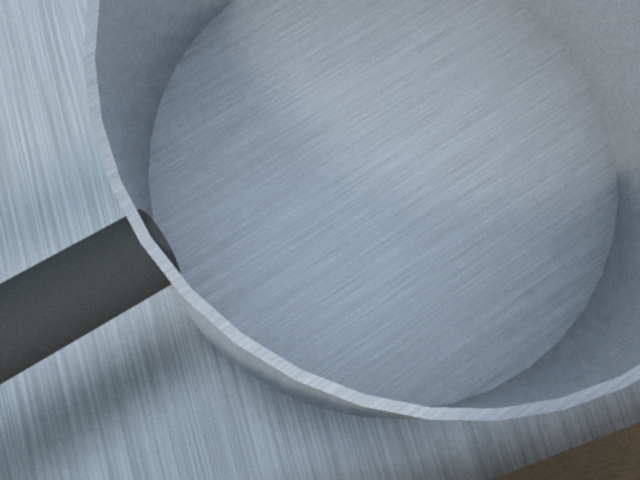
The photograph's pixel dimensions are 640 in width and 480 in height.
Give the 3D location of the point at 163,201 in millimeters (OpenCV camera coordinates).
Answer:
(-60, -15, 337)

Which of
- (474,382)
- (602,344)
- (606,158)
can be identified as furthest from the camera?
(606,158)

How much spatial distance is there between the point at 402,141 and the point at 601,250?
0.296ft

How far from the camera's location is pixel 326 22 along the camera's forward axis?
0.360 metres

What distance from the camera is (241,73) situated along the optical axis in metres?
0.351

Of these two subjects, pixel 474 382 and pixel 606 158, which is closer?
pixel 474 382

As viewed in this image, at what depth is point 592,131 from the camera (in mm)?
360

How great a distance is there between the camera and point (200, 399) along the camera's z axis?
1.069ft

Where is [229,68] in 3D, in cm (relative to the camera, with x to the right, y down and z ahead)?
(-3.6, -6.9, 35.1)

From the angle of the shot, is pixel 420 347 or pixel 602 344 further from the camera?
pixel 420 347

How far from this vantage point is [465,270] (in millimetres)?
342

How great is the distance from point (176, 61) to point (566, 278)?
0.577ft

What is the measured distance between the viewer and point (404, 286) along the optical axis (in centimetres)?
33.8

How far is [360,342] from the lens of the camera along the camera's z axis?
1.089 feet

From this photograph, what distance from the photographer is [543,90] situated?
36.2 cm

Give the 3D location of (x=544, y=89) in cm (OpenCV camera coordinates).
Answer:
(9.3, -6.2, 36.2)

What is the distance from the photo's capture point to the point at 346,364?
33.0 cm

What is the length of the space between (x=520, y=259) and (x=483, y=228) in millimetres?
19

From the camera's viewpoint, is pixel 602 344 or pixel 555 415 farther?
pixel 555 415

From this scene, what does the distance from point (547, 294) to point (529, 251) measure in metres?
0.018

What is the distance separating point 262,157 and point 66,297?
14.5cm

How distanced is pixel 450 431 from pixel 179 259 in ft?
0.399

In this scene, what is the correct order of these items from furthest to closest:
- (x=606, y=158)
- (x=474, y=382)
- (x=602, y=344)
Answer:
(x=606, y=158), (x=474, y=382), (x=602, y=344)
